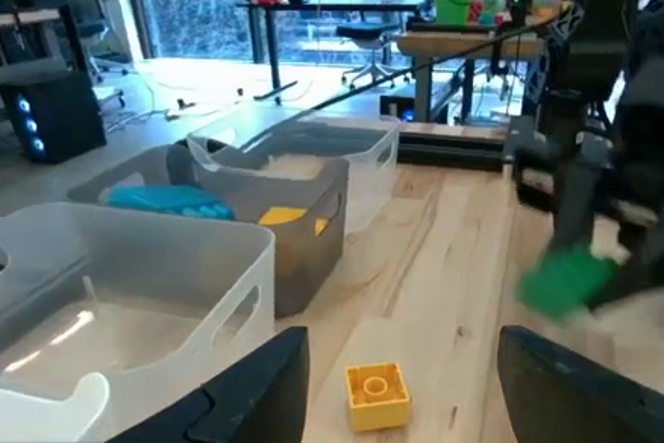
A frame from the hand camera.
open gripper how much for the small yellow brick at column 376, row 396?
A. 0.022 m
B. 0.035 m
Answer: B
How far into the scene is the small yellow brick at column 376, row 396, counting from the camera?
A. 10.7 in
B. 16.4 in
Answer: A
